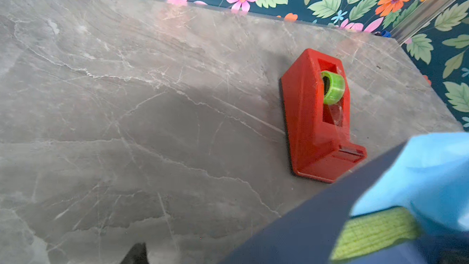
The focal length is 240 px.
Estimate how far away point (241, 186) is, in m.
0.266
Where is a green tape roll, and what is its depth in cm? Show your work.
Position in the image: (335, 82)
Endpoints: (332, 72), (335, 103)
Span in the image = √((335 - 332)² + (103 - 72)²) = 31 px
Actual span ≈ 3.6 cm
Depth = focal length · actual span / span in the image = 240 · 3.6 / 31 = 27.9 cm
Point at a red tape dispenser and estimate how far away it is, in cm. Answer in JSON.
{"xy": [316, 93], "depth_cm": 28.6}
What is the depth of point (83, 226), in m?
0.201
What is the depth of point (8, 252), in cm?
17.8
